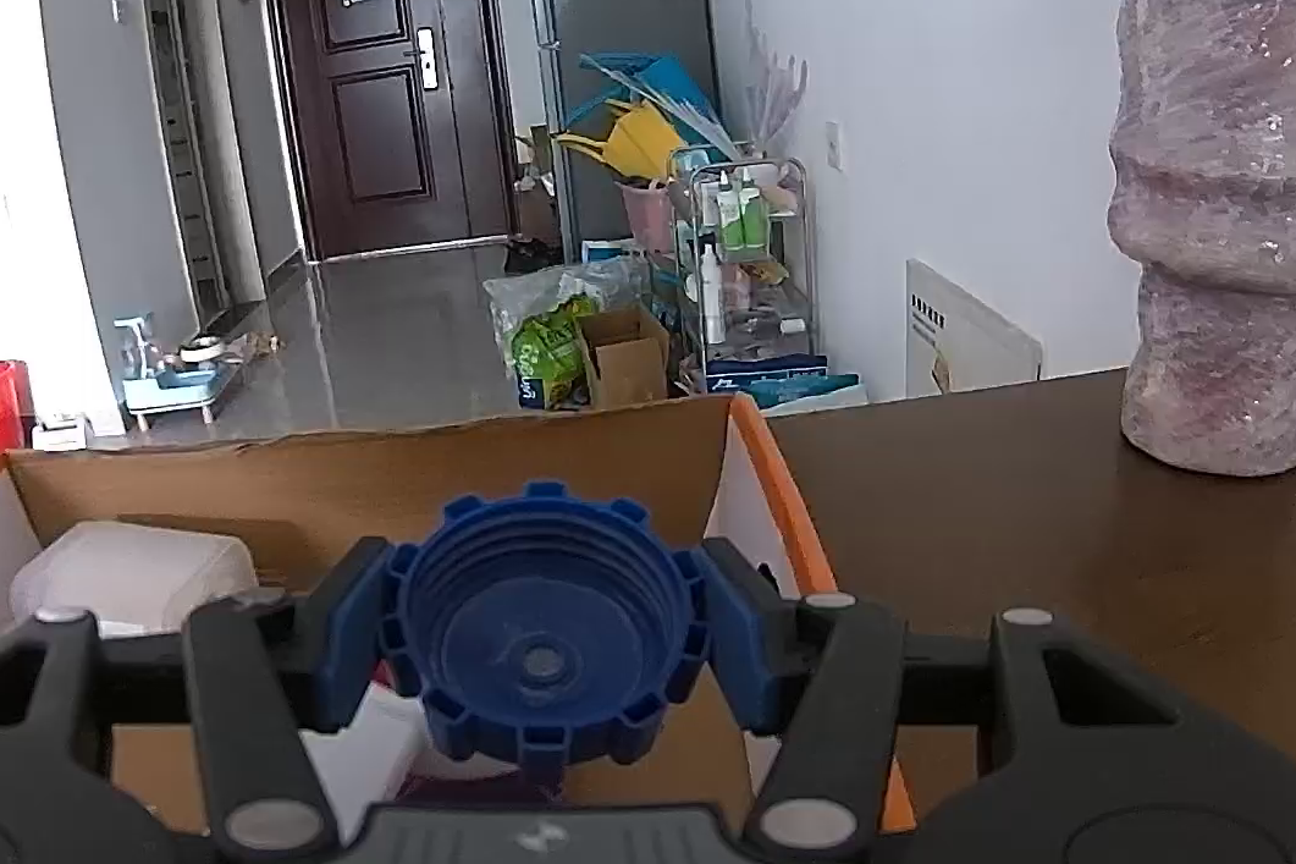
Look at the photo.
1. How wide is the blue cap, so I know how far to open the claw? (Unit: m)
0.045 metres wide.
2. What depth does the camera see the blue cap at? (Unit: m)
The blue cap sits about 0.131 metres away.
